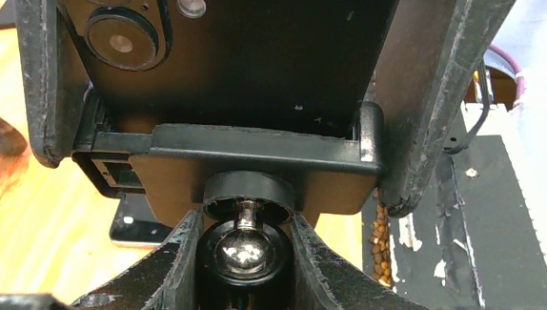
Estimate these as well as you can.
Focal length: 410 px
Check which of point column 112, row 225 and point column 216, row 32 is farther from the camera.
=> point column 112, row 225
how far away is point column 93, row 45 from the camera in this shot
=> 95 mm
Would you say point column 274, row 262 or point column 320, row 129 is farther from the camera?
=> point column 320, row 129
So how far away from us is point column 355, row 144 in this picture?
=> 116 mm
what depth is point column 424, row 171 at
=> 107 mm
